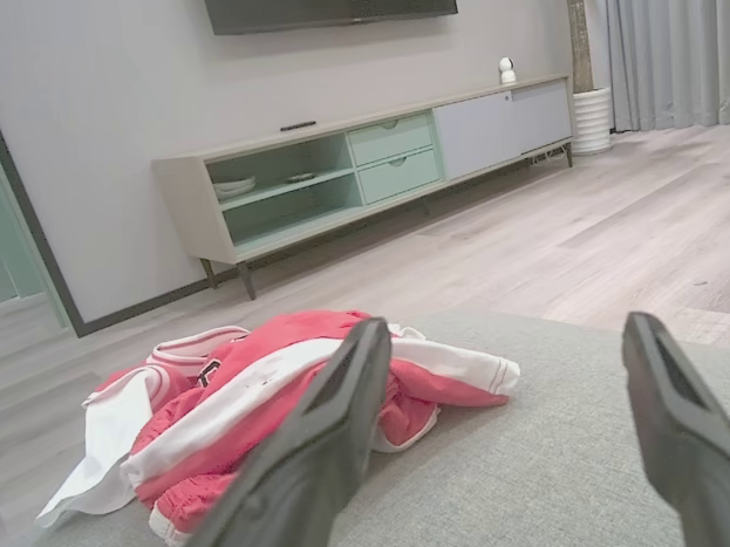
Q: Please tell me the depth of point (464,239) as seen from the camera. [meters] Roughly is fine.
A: About 2.22 m from the camera.
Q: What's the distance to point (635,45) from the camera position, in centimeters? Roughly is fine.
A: Close to 367 cm.
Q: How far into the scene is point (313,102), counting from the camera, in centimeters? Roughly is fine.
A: 261 cm from the camera.
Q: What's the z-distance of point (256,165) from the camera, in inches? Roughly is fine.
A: That's 88 in.
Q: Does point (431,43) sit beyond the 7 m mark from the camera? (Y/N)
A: N
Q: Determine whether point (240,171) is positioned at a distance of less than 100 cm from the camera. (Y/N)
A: N
